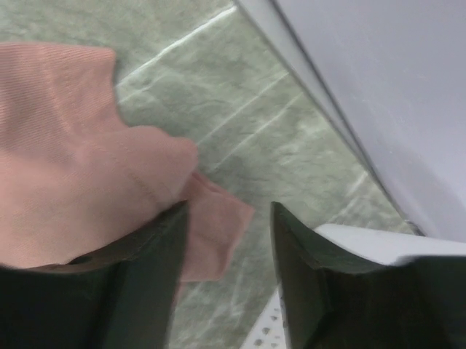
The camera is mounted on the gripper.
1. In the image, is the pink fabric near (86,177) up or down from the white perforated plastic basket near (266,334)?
up
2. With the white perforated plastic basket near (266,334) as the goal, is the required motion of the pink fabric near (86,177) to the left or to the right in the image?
right
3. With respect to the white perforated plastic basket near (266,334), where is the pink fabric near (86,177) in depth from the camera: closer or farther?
closer
